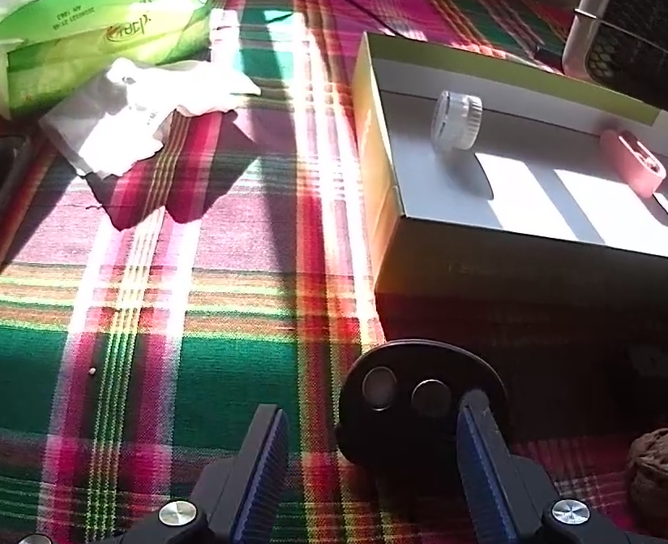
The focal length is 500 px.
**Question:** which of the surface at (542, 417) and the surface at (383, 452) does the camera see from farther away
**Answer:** the surface at (542, 417)

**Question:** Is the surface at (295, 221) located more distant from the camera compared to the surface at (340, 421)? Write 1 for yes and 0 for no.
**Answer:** 1

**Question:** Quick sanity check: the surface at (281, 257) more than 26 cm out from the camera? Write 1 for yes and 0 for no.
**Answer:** 0

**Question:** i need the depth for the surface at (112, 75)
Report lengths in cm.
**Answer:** 21.0 cm

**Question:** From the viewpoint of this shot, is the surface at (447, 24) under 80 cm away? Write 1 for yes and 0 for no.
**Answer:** 1

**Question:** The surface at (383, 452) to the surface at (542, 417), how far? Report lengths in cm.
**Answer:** 6.2 cm

